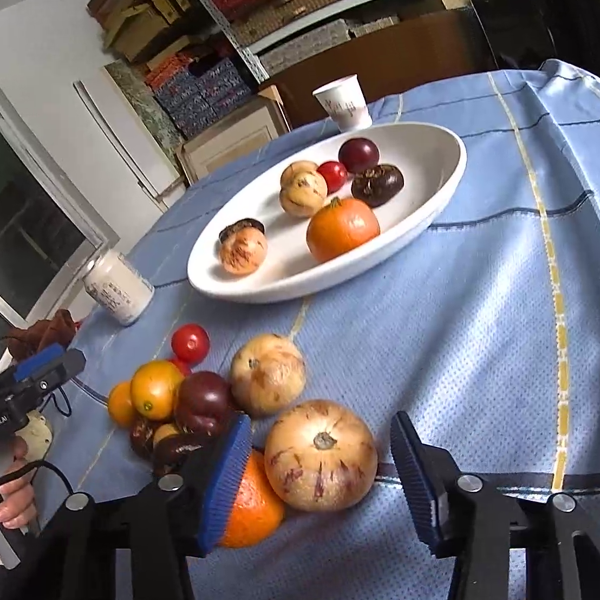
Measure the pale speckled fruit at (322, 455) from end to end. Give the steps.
Real size ≈ 4.3 cm
Endpoints: (264, 455), (378, 455)
Size in the image = 378 - 264 = 114 px
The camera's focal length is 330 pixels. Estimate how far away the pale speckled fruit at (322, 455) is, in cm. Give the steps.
Depth = focal length · real size / size in the image = 330 · 4.3 / 114 = 12.4 cm
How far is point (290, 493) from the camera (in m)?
0.109
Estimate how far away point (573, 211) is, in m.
0.154
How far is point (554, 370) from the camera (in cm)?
11.7
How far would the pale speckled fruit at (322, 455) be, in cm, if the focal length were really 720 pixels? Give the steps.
Depth = focal length · real size / size in the image = 720 · 4.3 / 114 = 27.2 cm
